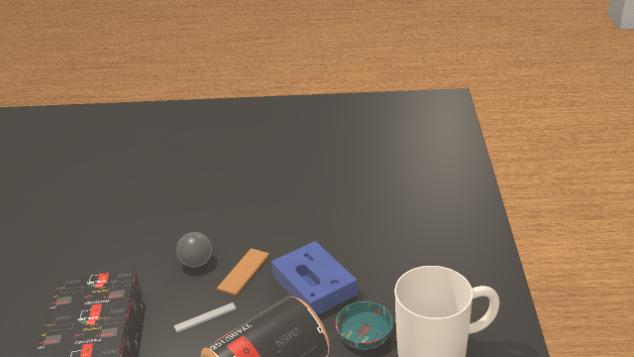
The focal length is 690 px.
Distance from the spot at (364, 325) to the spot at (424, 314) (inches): 2.6
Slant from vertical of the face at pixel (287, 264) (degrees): 90
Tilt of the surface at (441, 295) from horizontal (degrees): 88
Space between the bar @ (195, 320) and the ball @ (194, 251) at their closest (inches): 2.9
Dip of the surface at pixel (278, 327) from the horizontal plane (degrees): 16
